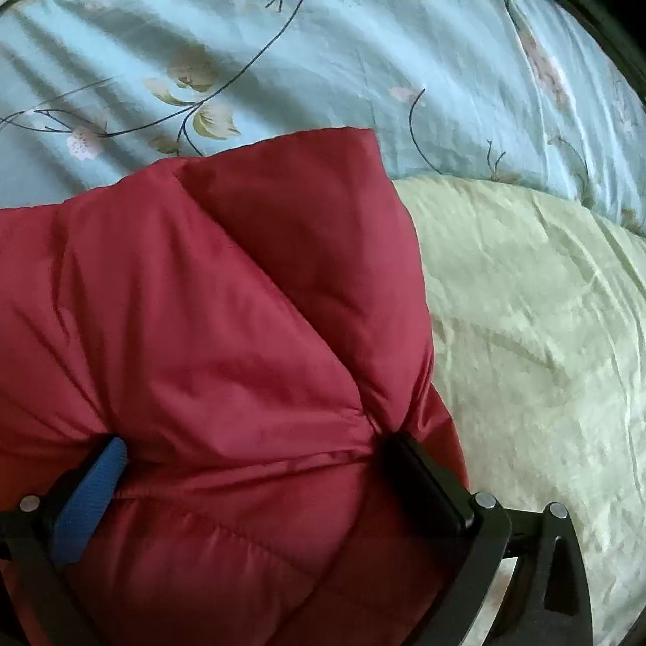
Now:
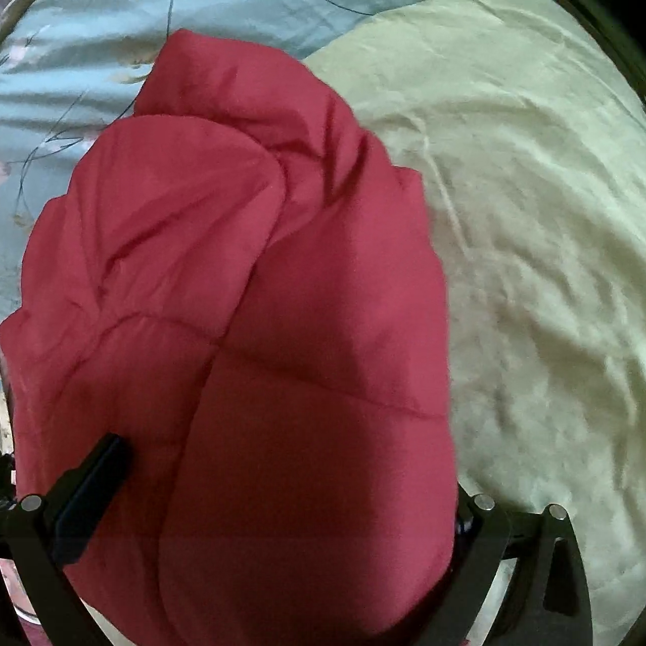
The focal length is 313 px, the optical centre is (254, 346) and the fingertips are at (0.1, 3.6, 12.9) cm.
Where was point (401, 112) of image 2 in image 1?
[440, 315]
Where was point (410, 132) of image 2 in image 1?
[438, 341]
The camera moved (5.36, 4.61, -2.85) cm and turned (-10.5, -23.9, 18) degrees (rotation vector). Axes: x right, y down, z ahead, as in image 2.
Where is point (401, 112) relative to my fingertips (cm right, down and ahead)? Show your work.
Match in image 1: (440, 315)
Lens distortion: large, but it has little effect on this depth
Without the rotation = (440, 315) rotated by (10.5, 23.9, -18) degrees = (673, 107)
Disparity in x = 673 - 401 = 272 px
Pixels from centre = 673 - 254 = 419 px
Depth = (focal length * move right - pixels from centre * move ahead) / disparity = (313 * 5.36 - 419 * (-2.85)) / 272 = (1677.68 - (-1194.15)) / 272 = 2871.83 / 272 = 10.6 cm
Right of the camera ≈ 7.0 cm
Down from the camera ≈ -11.2 cm
From the fingertips = (right, down, depth) - fingertips = (7.0, -11.2, 10.6) - (0.1, 3.6, 12.9) = (6.9, -14.8, -2.3) cm
If I closed now, would that point be between the fingertips? no
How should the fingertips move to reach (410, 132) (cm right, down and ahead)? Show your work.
Match in image 1: (438, 341)
Lens distortion: large, but it has little effect on this depth
Without the rotation = (438, 341) rotated by (10.5, 23.9, -18) degrees = (676, 150)
Disparity in x = 676 - 410 = 266 px
Pixels from centre = 676 - 254 = 422 px
Depth = (focal length * move right - pixels from centre * move ahead) / disparity = (313 * 5.36 - 422 * (-2.85)) / 266 = (1677.68 - (-1202.7)) / 266 = 2880.38 / 266 = 10.8 cm
Right of the camera ≈ 7.3 cm
Down from the camera ≈ -10.1 cm
From the fingertips = (right, down, depth) - fingertips = (7.3, -10.1, 10.8) - (0.1, 3.6, 12.9) = (7.2, -13.7, -2.1) cm
If I closed now, would that point be between the fingertips? no
